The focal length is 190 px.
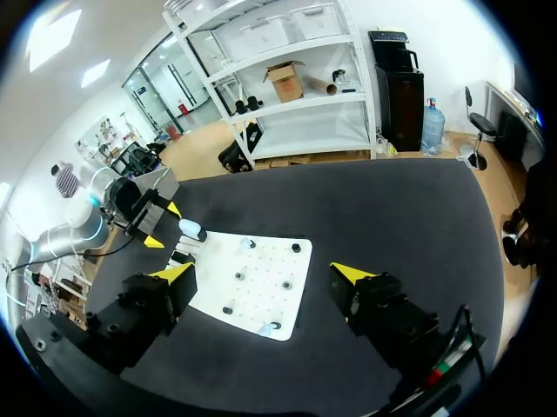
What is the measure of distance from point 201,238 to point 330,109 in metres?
1.764

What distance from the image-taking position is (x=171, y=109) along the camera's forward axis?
364.2 cm

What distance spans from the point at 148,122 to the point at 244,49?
12.614ft

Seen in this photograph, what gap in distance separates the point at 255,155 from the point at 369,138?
1039 mm

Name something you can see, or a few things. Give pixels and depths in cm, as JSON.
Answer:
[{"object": "pale blue earbud case", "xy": [192, 229], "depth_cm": 33.5}, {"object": "white board", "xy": [262, 300], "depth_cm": 24.3}, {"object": "dark table", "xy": [392, 209], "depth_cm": 25.9}]

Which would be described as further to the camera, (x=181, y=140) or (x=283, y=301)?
(x=181, y=140)

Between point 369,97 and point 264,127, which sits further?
point 264,127

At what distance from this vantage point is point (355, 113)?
150.7cm

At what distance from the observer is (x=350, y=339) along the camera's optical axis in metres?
0.167

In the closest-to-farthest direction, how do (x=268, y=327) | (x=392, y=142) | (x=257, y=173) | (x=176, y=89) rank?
(x=268, y=327)
(x=257, y=173)
(x=392, y=142)
(x=176, y=89)

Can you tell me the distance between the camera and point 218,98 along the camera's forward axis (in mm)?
1297

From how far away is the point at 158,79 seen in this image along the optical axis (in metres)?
2.965

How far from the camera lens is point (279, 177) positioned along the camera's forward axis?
0.416 meters

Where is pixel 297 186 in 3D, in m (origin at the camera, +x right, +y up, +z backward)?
(0.061, 0.034, -0.378)

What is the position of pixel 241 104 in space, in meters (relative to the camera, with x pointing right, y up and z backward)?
(-0.215, 0.806, -1.349)

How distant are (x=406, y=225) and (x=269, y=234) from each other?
239 mm

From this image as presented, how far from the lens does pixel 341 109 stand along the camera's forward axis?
1.535 metres

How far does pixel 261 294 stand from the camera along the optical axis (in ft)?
0.821
